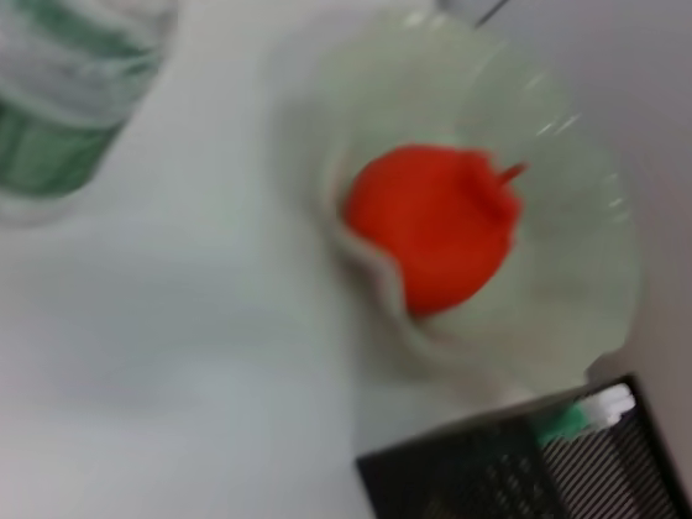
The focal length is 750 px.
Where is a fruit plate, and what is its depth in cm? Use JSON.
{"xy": [424, 79], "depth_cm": 43.1}
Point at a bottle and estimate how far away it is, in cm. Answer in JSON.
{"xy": [56, 73], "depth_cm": 22.4}
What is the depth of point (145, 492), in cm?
29.7
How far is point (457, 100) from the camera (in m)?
0.446
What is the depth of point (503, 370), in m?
0.362
